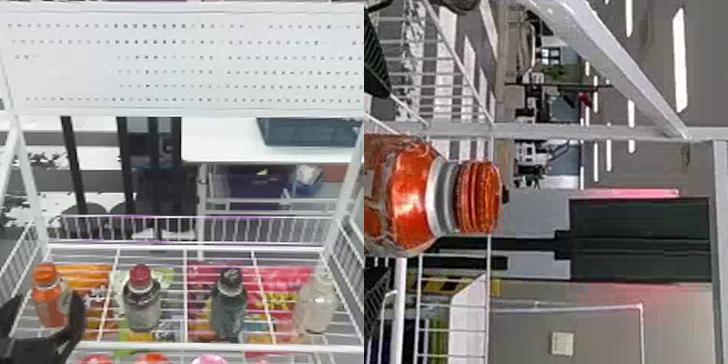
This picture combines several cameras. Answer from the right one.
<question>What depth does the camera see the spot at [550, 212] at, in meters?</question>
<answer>About 1.929 meters.</answer>
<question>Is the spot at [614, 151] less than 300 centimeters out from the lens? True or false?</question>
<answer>false</answer>
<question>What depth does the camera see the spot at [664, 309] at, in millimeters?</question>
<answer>1865 millimeters.</answer>
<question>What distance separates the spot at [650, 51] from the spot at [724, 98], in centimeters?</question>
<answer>Just about 236.6 centimeters.</answer>
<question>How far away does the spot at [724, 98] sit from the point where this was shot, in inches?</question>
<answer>Looks like 121.8 inches.</answer>
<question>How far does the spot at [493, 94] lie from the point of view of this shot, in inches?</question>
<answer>Roughly 233.8 inches.</answer>
